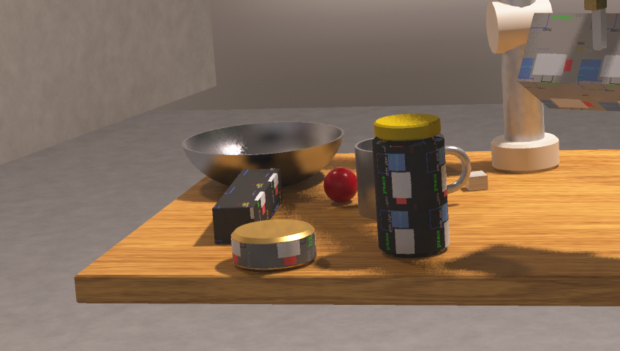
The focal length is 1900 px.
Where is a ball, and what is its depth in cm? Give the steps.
Location: (341, 185)
Endpoints: (340, 167), (340, 202)
Span in pixels = 202 − 167 = 35 px
Physical span ≈ 3.9 cm
Distance = focal length × physical span / span in pixels = 1900 × 3.9 / 35 = 211.7 cm
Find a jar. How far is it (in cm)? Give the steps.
Location: (410, 186)
Endpoints: (406, 114), (415, 257)
Span in pixels = √((415 − 406)² + (257 − 114)²) = 143 px
Physical span ≈ 14.4 cm
Distance = focal length × physical span / span in pixels = 1900 × 14.4 / 143 = 191.3 cm
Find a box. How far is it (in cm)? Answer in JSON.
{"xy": [247, 202], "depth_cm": 202.5}
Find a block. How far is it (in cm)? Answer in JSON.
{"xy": [477, 181], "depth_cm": 217.3}
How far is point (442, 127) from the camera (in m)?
6.340
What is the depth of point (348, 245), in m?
1.974
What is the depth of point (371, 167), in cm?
206.4
